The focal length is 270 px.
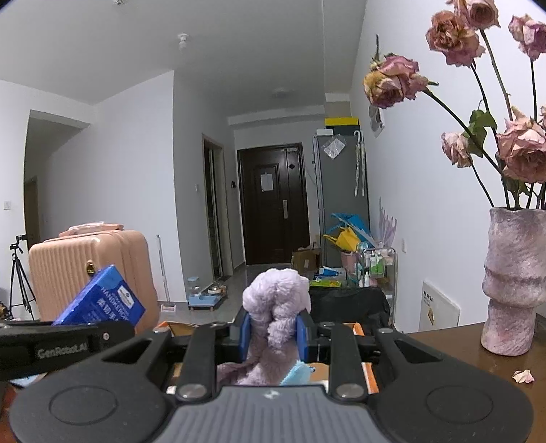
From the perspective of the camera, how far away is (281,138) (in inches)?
180.57

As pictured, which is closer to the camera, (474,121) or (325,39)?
(474,121)

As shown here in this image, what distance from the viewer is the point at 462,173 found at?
800 millimetres

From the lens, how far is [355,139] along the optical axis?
2.749 m

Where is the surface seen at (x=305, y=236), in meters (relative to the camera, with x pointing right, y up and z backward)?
(0.567, -0.256, -4.691)

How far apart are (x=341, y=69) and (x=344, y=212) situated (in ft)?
5.484

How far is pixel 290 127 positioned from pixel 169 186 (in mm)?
2667

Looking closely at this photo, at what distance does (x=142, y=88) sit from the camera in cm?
263.1

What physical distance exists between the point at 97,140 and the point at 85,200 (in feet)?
2.551

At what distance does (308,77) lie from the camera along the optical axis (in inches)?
125.33

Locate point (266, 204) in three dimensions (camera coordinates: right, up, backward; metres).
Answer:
(-0.121, 0.305, -4.746)

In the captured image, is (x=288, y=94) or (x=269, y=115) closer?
(x=288, y=94)

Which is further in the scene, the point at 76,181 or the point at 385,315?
the point at 76,181

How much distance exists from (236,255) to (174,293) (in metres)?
1.834

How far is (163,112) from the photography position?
102.56 inches

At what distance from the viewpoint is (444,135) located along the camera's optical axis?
37.6cm

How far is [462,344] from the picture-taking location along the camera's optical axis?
34.8 cm

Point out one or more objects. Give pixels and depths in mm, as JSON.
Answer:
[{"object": "lilac plush cloth", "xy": [277, 299], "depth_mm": 128}]
